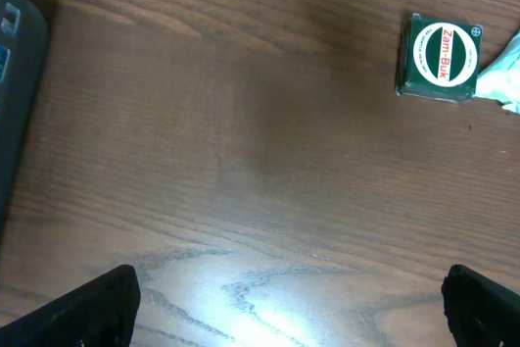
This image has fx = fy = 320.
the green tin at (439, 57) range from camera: 0.265 m.
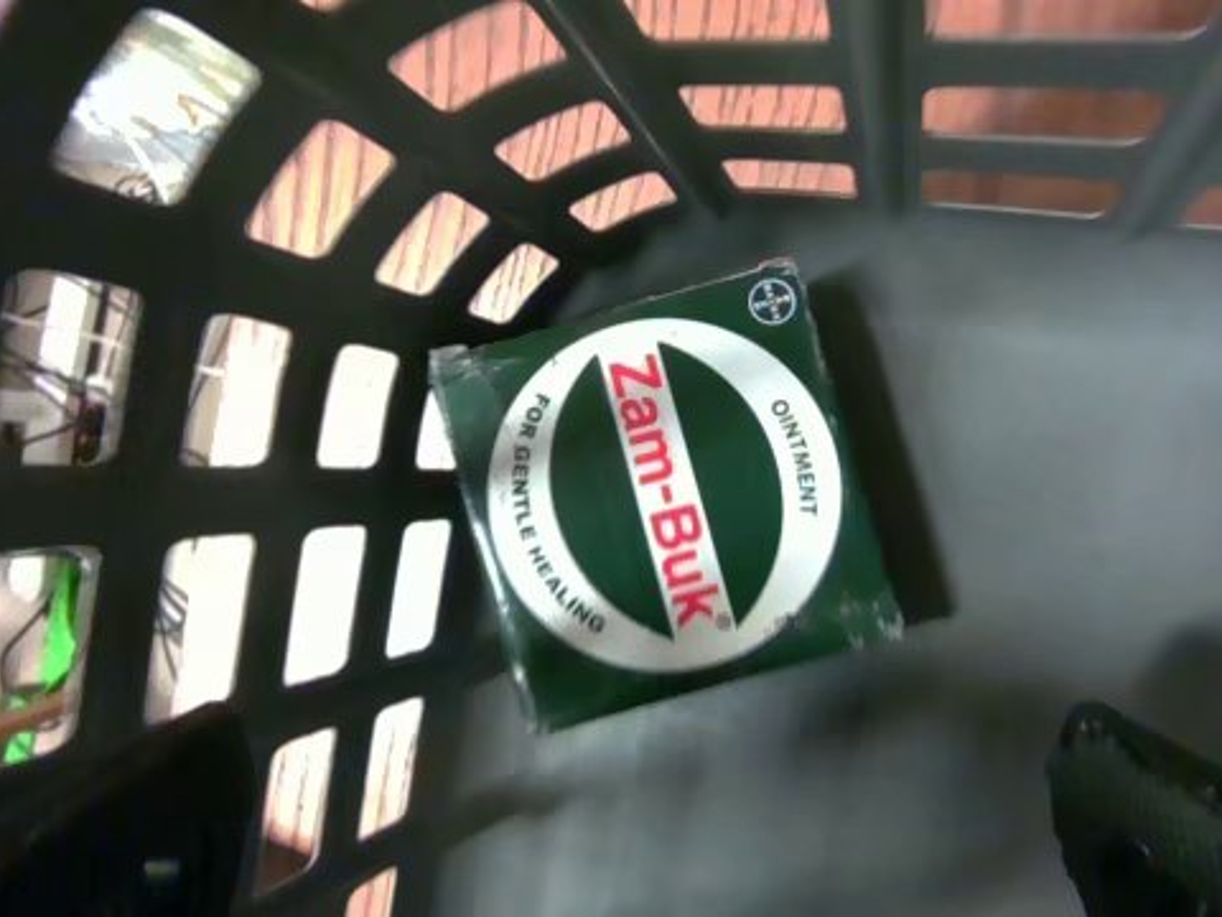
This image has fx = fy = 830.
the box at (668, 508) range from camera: 0.130 m.
